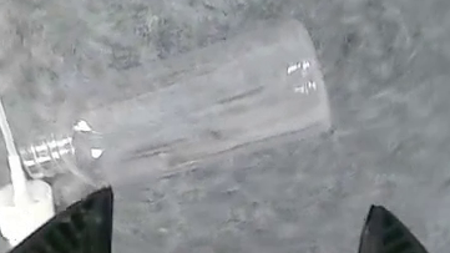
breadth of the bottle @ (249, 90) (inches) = 1.8
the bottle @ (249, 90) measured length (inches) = 5.2
